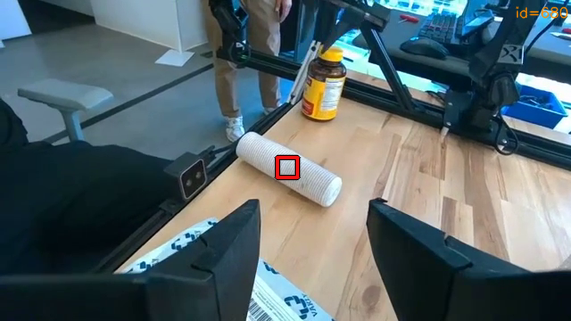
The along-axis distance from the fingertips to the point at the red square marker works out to 27.9 centimeters.
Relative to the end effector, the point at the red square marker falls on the left.
